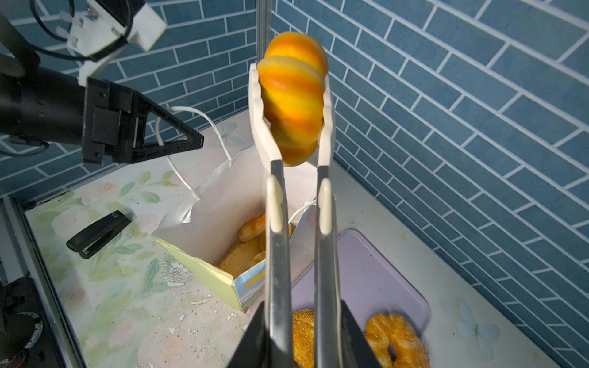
camera range to the surface at column 389, row 37	43 centimetres
the surface at column 268, row 130 vs the surface at column 381, row 239 farther	the surface at column 381, row 239
distance camera to the surface at column 416, row 39	40 centimetres
measured distance the surface at column 389, row 37 to the surface at column 154, row 308	71 centimetres
